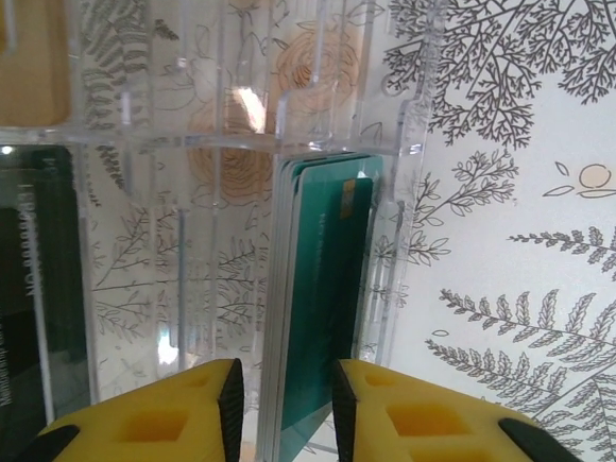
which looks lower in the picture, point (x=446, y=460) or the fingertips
point (x=446, y=460)

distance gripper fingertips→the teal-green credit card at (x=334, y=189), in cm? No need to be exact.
5

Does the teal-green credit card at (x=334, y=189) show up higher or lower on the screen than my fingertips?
higher

